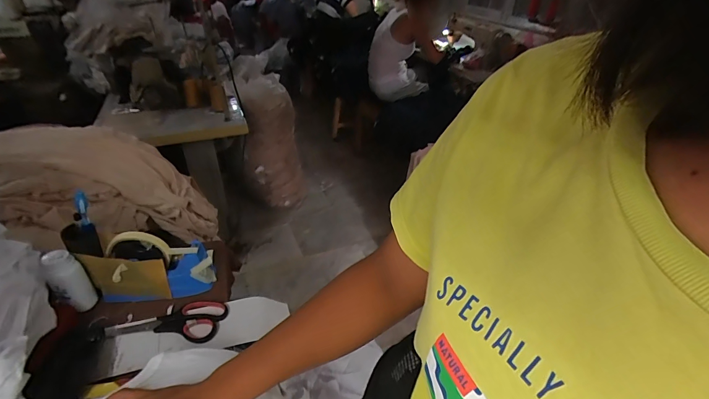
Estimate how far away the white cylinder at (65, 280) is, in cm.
51.2
